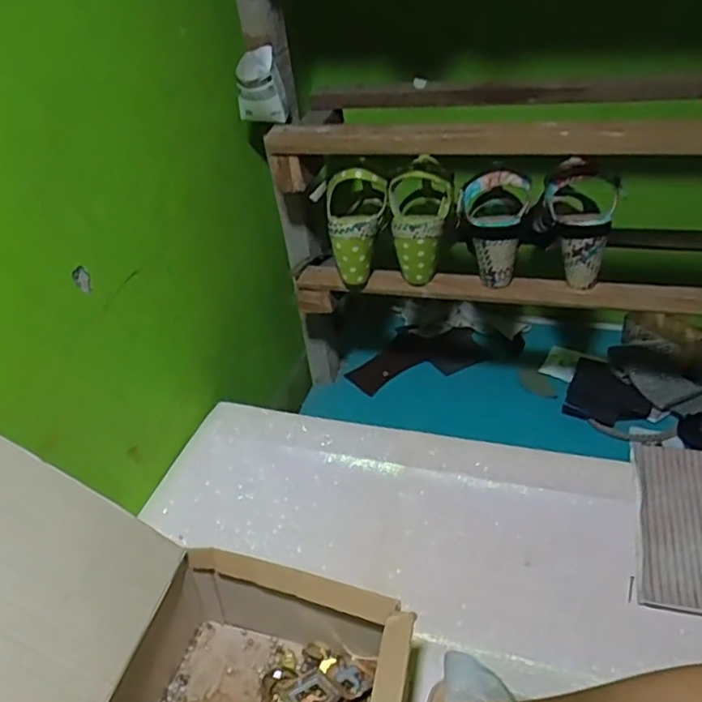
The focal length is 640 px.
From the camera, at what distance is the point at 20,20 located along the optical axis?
498 mm

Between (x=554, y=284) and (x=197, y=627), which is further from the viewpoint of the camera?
(x=554, y=284)

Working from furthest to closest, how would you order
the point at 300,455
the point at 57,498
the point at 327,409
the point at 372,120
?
the point at 327,409 → the point at 372,120 → the point at 300,455 → the point at 57,498

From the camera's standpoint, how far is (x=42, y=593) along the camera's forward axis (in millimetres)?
457

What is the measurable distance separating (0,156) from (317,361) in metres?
0.604

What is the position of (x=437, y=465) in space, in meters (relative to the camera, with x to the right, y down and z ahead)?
(0.095, 0.126, 0.700)

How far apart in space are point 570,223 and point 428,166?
0.180m

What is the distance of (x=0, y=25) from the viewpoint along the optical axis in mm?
480

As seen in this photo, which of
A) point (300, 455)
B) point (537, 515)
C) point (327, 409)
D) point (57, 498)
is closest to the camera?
point (57, 498)

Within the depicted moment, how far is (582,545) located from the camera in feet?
2.031

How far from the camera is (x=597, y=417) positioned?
0.897 metres

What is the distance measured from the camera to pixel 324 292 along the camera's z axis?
0.853 metres

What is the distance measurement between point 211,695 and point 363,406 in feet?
1.800

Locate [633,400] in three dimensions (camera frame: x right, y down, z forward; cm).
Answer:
(40.1, 7.1, 90.6)

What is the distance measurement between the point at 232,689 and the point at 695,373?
30.86 inches

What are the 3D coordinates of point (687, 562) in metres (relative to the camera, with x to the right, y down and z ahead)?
(0.308, 0.194, 0.583)

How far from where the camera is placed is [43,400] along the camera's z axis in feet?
1.834

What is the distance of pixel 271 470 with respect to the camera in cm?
72.4

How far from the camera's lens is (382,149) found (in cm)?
72.3

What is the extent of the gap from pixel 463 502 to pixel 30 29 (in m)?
0.580

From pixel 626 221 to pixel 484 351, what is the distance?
322 mm

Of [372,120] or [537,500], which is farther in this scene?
[372,120]

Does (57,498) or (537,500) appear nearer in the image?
(57,498)
